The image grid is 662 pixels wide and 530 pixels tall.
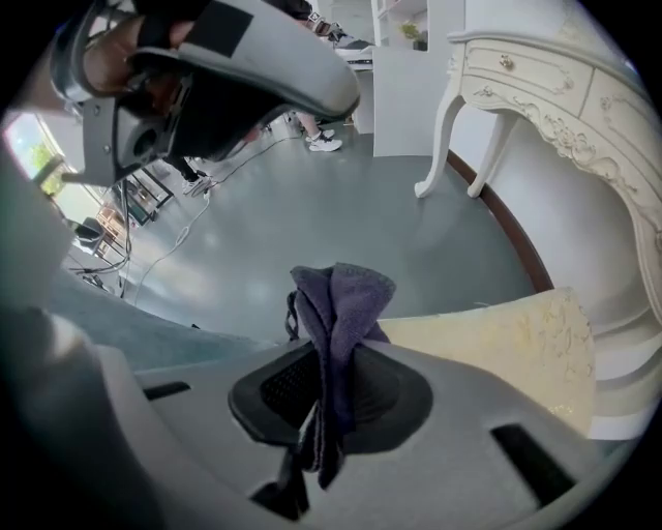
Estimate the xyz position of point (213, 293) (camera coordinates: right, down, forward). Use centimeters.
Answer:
(-57.9, 16.3, 63.9)

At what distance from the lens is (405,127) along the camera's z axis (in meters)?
0.836

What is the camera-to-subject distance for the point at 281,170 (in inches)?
44.61

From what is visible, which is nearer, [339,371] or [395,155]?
[339,371]

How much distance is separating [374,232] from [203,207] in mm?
1372

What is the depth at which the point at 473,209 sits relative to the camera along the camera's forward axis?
685mm

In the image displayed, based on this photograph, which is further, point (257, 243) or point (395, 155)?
point (395, 155)

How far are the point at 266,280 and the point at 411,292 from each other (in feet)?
1.952

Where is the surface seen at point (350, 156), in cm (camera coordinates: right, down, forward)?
(13.6, -81.2, 109.1)

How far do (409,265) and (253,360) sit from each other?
0.639 metres

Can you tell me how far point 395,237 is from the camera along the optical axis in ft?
2.203

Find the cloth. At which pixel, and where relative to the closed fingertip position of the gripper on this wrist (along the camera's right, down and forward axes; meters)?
[336, 310], offset (0.010, -0.020, -0.007)

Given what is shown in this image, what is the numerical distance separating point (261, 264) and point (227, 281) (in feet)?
0.644

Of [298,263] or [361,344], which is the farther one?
[298,263]

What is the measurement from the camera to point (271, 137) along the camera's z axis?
1770 millimetres

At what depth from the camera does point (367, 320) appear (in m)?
0.094

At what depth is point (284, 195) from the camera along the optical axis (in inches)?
36.97

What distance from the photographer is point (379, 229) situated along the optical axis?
0.704m
